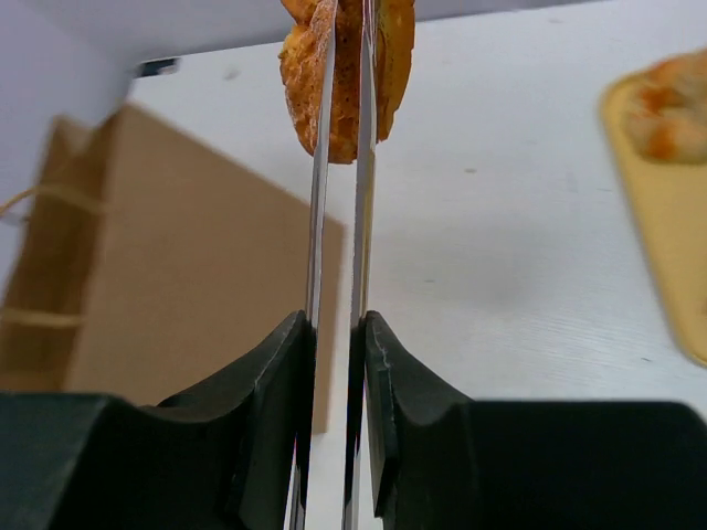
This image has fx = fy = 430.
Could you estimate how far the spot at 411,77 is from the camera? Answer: 22.9 inches
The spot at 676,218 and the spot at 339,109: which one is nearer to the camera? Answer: the spot at 339,109
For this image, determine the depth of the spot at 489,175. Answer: 19.8 inches
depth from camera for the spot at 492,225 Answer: 19.2 inches
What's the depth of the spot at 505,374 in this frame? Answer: 17.5 inches
